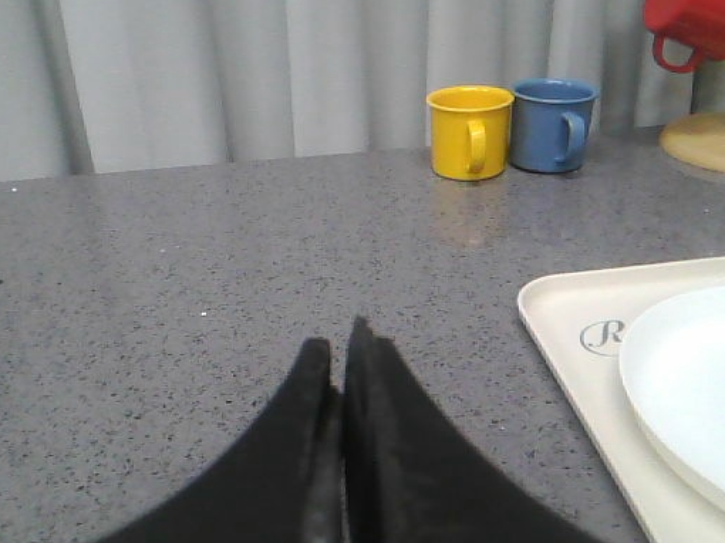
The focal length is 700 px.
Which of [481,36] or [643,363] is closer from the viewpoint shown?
[643,363]

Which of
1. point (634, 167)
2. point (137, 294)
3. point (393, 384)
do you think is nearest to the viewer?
point (393, 384)

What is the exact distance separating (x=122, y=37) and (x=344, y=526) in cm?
61.8

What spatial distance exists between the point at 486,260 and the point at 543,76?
30.7 cm

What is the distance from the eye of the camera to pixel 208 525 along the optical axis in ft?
0.218

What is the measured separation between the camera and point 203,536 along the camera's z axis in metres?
0.064

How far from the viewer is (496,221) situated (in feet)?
1.829

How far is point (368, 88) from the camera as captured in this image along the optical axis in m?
0.694

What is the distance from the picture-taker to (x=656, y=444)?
1.048 feet

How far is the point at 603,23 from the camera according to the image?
0.683 meters

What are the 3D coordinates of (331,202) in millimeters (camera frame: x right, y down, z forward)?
(-27, -60, 606)

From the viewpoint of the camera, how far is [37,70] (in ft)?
2.095

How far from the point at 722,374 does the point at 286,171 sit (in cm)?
42.9

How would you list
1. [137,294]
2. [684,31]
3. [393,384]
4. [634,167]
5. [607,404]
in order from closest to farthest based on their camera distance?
[393,384], [607,404], [137,294], [684,31], [634,167]

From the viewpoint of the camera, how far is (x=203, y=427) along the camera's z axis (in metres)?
0.360

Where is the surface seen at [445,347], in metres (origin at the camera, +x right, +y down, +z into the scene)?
(0.048, 0.044, 0.411)

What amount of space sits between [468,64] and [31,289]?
44.2cm

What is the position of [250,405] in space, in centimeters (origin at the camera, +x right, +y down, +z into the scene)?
(-5.9, 7.1, 37.2)

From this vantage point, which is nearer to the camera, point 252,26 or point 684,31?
point 684,31

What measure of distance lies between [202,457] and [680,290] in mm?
307

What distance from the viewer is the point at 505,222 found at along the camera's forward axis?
21.82 inches

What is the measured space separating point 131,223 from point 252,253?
0.126m

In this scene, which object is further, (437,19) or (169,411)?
(437,19)
